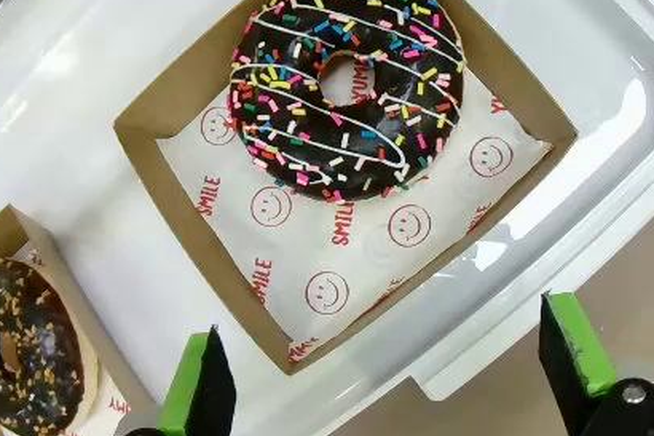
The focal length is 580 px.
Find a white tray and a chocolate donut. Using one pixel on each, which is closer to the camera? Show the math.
White tray: pixel (7, 117), depth ≈ 28.1 cm
Chocolate donut: pixel (351, 152), depth ≈ 20.8 cm
Compare the depths: 20.8 < 28.1
Closer to the camera: chocolate donut
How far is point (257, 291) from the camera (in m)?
0.233
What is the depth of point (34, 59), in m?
0.284
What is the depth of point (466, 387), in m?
0.230
